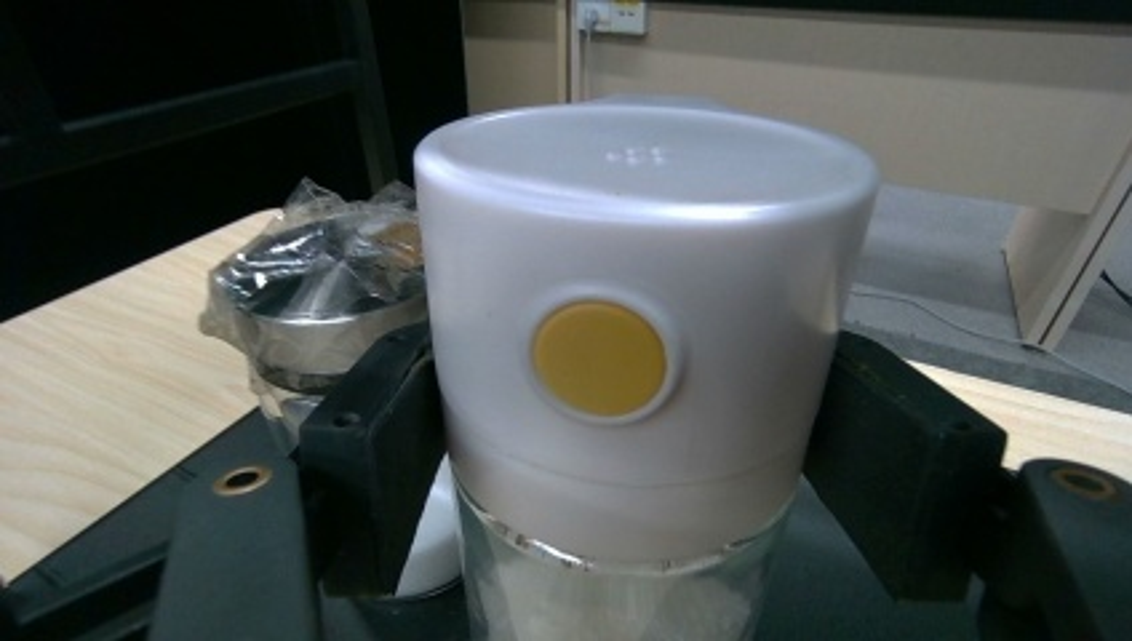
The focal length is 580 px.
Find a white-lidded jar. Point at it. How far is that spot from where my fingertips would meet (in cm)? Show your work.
Where the fingertips would meet: at (611, 365), depth ≈ 11.2 cm
White-lidded jar: at (642, 228), depth ≈ 4.9 cm
Ahead = object depth - fingertip depth = 4.9 - 11.2 = -6.3 cm
Right of the fingertips ≈ -0.2 cm
Down from the fingertips ≈ -1.6 cm
Distance = √(ahead² + right² + down²) = √((-6.3)² + (-0.2)² + (-1.6)²) = 6.5 cm
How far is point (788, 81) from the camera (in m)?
1.305
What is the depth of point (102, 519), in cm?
20.6
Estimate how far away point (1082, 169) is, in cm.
114.1
